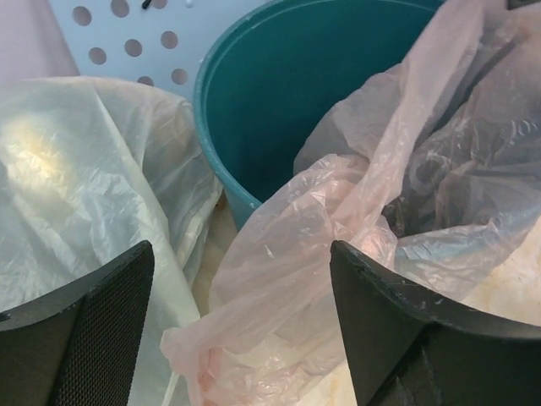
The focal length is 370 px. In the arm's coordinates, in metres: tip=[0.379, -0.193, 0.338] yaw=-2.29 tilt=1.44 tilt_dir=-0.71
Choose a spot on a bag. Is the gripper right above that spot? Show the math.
Bag: at (351, 194)
Going straight down, the gripper lands at: (249, 288)
Error right in the picture ≈ 0.050 m
Error up in the picture ≈ 0.031 m
Picture right, in the arm's axes = (cos(yaw), sin(yaw)) = (cos(-2.29), sin(-2.29)) = (-0.659, -0.752)
Picture up, in the arm's axes = (-sin(yaw), cos(yaw)) = (0.752, -0.659)
Move = error right × picture right + error up × picture up = 0.050 × (-0.659, -0.752) + 0.031 × (0.752, -0.659) = (-0.010, -0.058) m
Target = tip + move = (0.379, -0.193) + (-0.010, -0.058) = (0.369, -0.251) m
Distance to move = √((-0.010)² + (-0.058)²) = 0.059 m
Lined up (within 0.02 m)? 0.059 ≥ 0.02, so no
